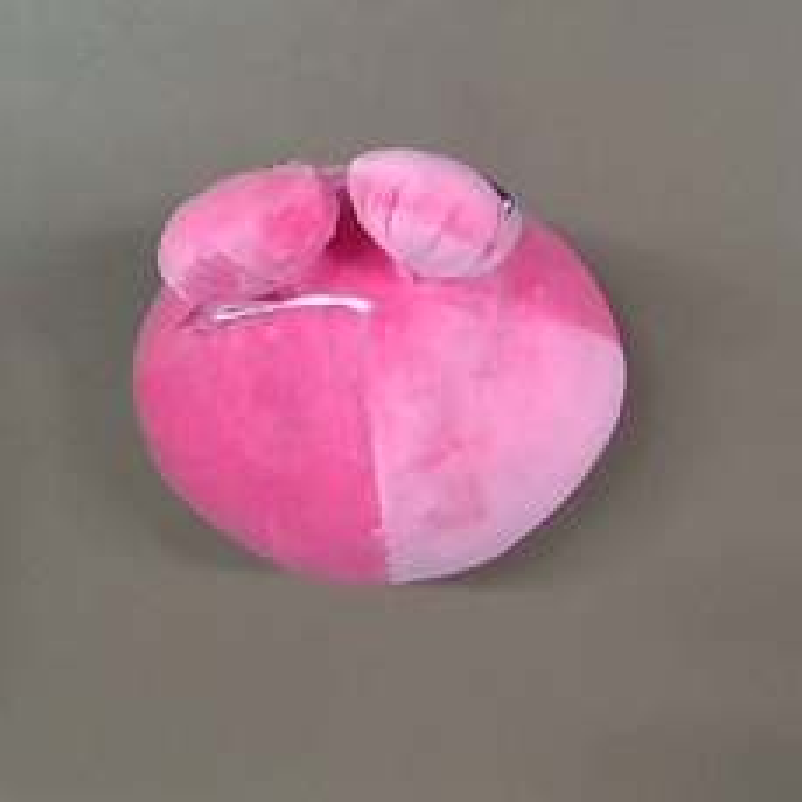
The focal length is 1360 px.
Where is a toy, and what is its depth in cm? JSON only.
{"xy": [386, 383], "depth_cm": 46.0}
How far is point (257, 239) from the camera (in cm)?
41.9
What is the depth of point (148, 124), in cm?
57.6
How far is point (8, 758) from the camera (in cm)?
63.3
